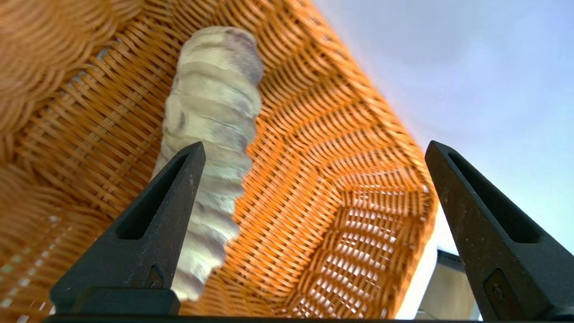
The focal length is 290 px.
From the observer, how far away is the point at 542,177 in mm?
236

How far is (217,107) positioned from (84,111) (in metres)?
0.083

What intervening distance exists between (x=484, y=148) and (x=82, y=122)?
0.280m

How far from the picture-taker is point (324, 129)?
21.9 centimetres

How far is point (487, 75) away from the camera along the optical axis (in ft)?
0.602

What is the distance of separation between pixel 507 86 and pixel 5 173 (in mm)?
295

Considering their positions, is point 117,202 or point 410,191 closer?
point 117,202

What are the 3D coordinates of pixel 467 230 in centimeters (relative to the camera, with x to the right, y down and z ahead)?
(5.4, 2.0, 8.8)

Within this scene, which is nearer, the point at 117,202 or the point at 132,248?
the point at 132,248

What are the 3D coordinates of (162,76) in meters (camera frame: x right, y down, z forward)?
(-0.083, -0.057, 0.190)

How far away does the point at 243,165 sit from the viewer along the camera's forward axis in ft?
0.511

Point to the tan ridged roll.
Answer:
(214,134)

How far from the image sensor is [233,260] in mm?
221

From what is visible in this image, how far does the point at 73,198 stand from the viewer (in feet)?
0.547

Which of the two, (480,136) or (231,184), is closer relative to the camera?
(231,184)

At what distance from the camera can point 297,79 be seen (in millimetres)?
188

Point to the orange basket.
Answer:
(322, 188)

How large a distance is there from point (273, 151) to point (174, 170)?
0.143m

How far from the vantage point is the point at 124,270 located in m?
0.064
